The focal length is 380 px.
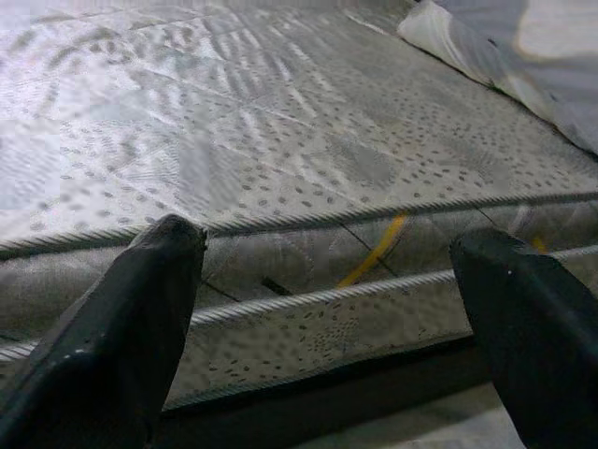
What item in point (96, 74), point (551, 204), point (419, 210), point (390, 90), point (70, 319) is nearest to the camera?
point (70, 319)

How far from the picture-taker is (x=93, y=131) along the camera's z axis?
35.7cm

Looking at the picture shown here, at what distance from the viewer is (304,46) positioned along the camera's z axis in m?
0.667

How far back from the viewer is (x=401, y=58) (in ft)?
2.313

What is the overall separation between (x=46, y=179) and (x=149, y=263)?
0.284m

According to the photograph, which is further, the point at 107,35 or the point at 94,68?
the point at 107,35

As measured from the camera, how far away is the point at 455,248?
0.101 metres

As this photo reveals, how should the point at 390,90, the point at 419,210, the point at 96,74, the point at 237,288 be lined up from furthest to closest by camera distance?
the point at 390,90, the point at 96,74, the point at 419,210, the point at 237,288

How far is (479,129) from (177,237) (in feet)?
1.652

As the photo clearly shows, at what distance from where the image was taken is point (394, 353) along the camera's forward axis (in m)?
0.451

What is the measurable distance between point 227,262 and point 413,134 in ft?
0.931

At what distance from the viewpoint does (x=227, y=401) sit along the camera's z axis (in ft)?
1.289

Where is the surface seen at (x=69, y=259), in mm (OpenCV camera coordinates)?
(-151, 25, 249)

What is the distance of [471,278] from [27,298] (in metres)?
0.265

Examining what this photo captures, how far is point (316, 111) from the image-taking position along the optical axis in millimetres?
459

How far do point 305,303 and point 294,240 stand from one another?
0.057m

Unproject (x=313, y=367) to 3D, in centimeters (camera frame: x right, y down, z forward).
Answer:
(1.4, 15.3, 40.2)

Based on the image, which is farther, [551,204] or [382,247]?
[551,204]

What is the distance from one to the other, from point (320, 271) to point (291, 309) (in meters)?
0.039

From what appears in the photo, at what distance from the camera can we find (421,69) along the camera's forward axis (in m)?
0.671

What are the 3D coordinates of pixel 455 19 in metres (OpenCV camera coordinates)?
(0.274, -0.356, 0.670)

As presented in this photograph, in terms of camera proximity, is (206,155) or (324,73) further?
(324,73)

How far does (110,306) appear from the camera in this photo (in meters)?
0.061
